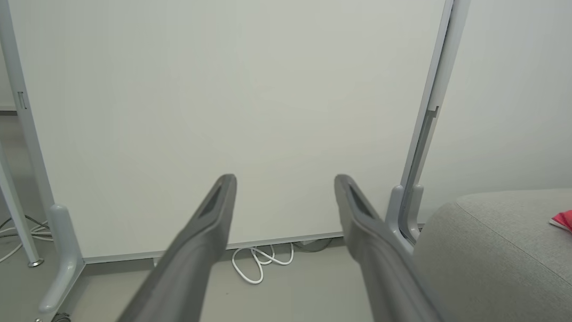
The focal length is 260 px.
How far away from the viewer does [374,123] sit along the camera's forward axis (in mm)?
744

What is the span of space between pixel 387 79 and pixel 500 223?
43.1 cm

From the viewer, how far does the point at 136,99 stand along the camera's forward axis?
584 millimetres

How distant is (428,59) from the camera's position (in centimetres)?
70.5

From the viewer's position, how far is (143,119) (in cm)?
60.3

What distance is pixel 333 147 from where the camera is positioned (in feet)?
2.439

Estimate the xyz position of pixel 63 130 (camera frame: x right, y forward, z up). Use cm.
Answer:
(-49.1, 57.5, 6.7)

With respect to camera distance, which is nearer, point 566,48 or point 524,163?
point 566,48

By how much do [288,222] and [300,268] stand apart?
6.01 inches

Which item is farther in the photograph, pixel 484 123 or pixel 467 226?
pixel 484 123

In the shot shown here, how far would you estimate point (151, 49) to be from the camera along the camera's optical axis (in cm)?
55.4

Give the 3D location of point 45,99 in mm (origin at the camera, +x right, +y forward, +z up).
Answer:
(-506, 544, 131)

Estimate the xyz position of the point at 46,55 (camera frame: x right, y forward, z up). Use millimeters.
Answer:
(-481, 515, 212)

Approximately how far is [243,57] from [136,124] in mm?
291

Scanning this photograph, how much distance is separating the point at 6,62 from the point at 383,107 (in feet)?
2.831

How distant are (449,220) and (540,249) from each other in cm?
17.2

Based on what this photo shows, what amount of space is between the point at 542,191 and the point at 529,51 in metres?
0.463

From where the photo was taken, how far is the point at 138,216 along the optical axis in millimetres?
689

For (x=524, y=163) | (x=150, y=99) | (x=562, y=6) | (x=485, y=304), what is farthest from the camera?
(x=524, y=163)

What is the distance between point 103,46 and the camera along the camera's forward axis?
20.96 inches

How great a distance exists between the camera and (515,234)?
44.7cm

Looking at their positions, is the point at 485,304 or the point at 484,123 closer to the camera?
the point at 485,304

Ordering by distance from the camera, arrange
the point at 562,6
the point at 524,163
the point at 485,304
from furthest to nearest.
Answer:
the point at 524,163
the point at 562,6
the point at 485,304
